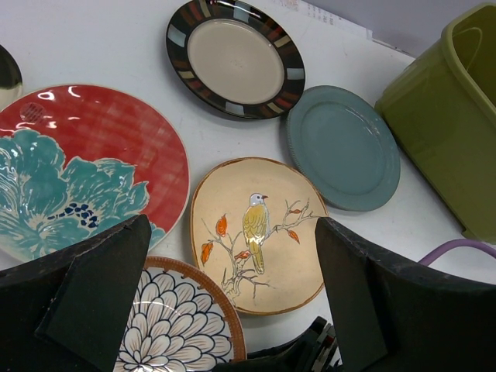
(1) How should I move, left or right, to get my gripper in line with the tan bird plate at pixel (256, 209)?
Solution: Right
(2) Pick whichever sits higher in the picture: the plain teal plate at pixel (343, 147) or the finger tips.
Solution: The plain teal plate at pixel (343, 147)
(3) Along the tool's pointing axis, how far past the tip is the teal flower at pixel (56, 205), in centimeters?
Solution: Approx. 10.2 cm
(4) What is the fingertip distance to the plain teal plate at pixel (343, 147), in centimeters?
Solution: Approx. 39.4 cm
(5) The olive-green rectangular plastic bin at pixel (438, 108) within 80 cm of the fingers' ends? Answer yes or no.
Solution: Yes
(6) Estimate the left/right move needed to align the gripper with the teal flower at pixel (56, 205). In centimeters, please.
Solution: Left by 18.9 cm
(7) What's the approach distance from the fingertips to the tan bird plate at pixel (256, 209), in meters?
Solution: Approx. 0.150 m
